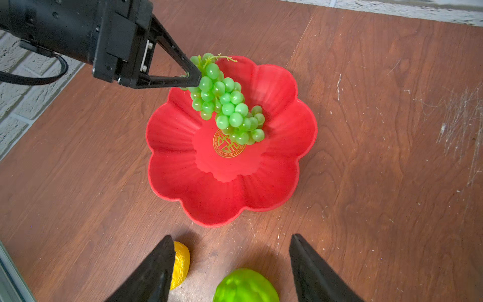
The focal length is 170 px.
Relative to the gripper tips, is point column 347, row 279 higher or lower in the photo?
Lower.
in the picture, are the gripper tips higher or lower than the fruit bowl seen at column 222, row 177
Lower.
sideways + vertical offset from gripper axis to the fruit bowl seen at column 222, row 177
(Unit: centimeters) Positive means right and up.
[-1.4, -7.9]
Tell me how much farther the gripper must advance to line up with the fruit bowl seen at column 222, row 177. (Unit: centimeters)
16.5
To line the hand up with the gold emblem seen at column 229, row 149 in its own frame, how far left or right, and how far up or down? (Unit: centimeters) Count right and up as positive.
[-0.3, -4.7]
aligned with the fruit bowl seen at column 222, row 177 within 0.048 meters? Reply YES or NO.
NO.
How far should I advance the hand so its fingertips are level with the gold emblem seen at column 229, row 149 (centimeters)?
19.8
